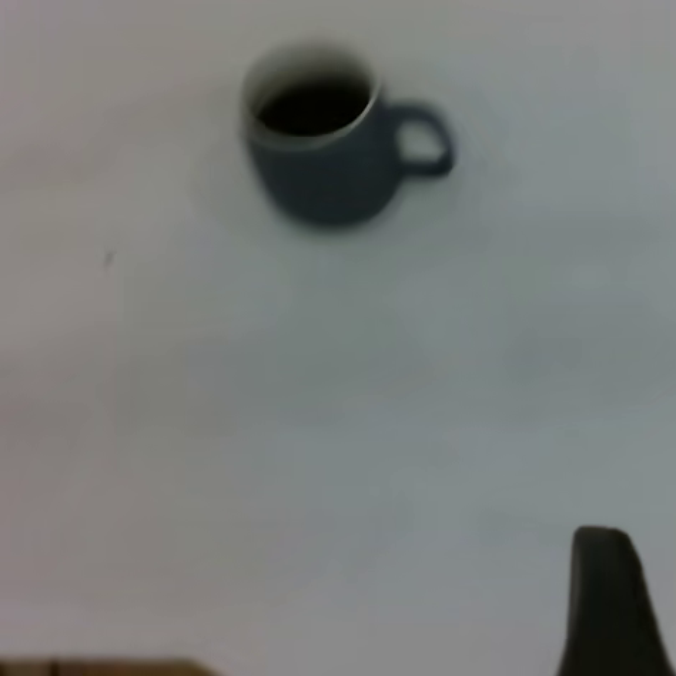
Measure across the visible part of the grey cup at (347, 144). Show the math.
Real size: about 11.2 cm
Endpoints: (292, 48), (384, 207)
Apparent size = sqrt((384 - 292)^2 + (207 - 48)^2) = 184 px
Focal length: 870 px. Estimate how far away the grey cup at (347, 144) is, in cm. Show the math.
Distance from the camera = focal length * real size / apparent size = 870 * 11.2 / 184 = 53.0 cm
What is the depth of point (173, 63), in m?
0.62
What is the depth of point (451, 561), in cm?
45.8
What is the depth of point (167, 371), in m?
0.51
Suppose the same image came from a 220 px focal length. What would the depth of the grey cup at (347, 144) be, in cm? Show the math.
Distance from the camera = focal length * real size / apparent size = 220 * 11.2 / 184 = 13.4 cm
